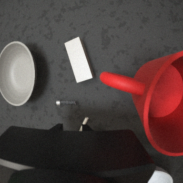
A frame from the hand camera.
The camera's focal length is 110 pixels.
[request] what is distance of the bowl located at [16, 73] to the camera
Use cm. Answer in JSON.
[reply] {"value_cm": 18.4}
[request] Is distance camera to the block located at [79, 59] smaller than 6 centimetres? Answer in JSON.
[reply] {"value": false}
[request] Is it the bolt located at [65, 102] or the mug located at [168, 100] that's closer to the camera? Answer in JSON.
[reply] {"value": "mug"}
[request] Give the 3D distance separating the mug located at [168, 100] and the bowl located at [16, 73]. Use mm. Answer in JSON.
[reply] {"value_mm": 257}
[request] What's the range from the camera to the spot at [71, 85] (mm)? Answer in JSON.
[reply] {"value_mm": 165}
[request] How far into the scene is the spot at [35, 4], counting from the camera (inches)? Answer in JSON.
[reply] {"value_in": 6.1}
